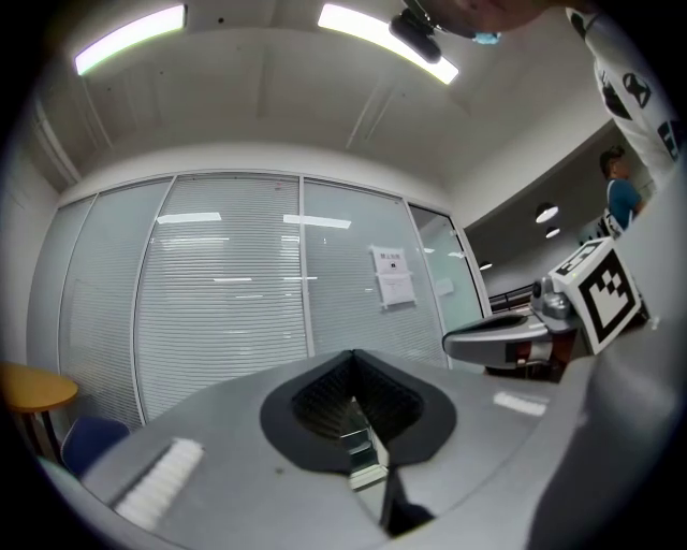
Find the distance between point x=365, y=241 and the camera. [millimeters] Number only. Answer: 1227
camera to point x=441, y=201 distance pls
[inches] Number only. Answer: 77.7
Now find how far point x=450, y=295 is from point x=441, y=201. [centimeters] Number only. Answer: 138.4
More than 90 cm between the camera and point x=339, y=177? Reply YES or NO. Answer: YES
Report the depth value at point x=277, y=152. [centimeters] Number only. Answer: 126.8
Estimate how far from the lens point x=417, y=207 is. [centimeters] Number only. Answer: 173.9
